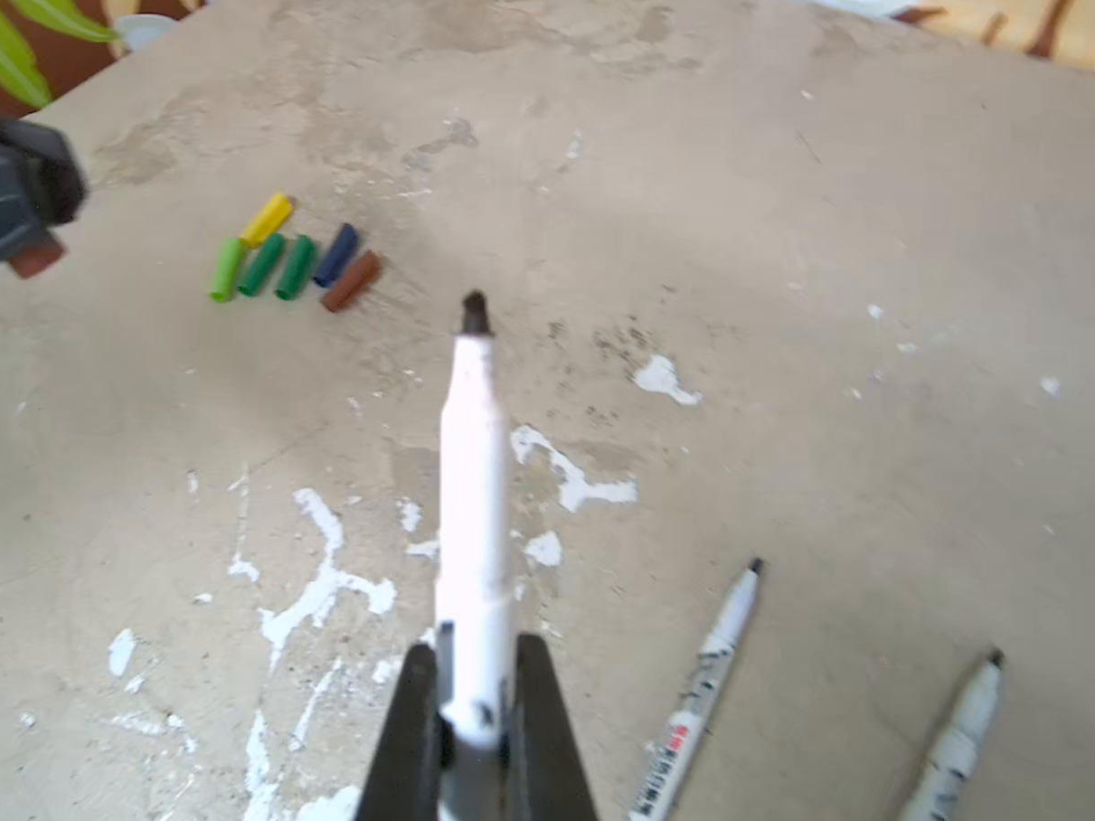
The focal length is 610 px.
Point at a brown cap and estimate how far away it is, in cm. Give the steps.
Pixel: (366, 264)
Opposite edges: (325, 308), (377, 256)
Size in pixels = sqrt((377 - 325)^2 + (308 - 256)^2) = 74 px
True size ≈ 4.2 cm
Distance = focal length * true size / size in pixels = 610 * 4.2 / 74 = 34.6 cm
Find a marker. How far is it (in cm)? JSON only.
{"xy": [680, 739], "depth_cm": 22.0}
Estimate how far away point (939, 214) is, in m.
0.33
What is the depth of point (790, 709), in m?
0.22
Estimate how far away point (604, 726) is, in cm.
22.6
